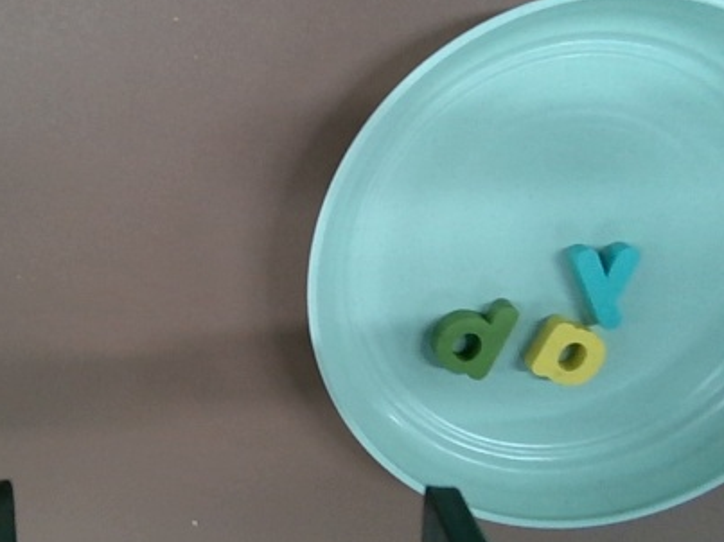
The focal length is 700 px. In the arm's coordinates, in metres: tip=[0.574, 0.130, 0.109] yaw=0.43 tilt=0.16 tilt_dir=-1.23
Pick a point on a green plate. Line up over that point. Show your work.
Green plate: pixel (697, 103)
Going straight down, the gripper lands at: (243, 324)
Gap right in the picture ≈ 0.160 m
Gap up in the picture ≈ 0.084 m
Picture right, in the arm's axes = (cos(yaw), sin(yaw)) = (cos(0.43), sin(0.43)) = (0.909, 0.417)
Picture up, in the arm's axes = (-sin(yaw), cos(yaw)) = (-0.417, 0.909)
Move = gap right * picture right + gap up * picture up = 0.160 * (0.909, 0.417) + 0.084 * (-0.417, 0.909) = (0.110, 0.143) m
Target = tip + move = (0.574, 0.130) + (0.110, 0.143) = (0.684, 0.273) m
Distance to move = sqrt(0.110^2 + 0.143^2) = 0.180 m
Lined up already (within 0.02 m)? 0.180 >= 0.02, so no
